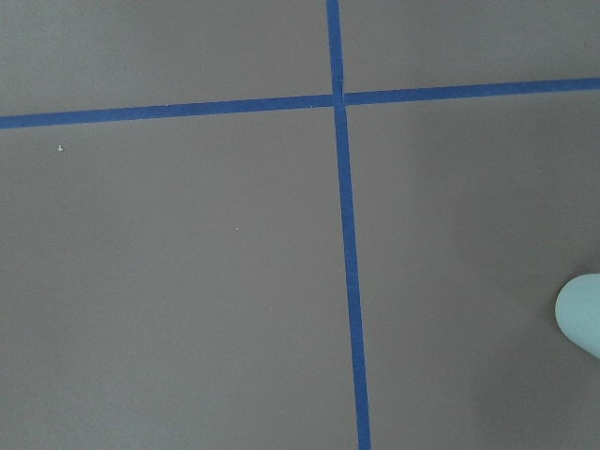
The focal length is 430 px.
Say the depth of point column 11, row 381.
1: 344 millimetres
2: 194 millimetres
1: 344 millimetres
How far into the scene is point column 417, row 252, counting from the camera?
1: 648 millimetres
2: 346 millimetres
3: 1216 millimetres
2: 346 millimetres
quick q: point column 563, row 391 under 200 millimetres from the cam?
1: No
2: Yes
1: No
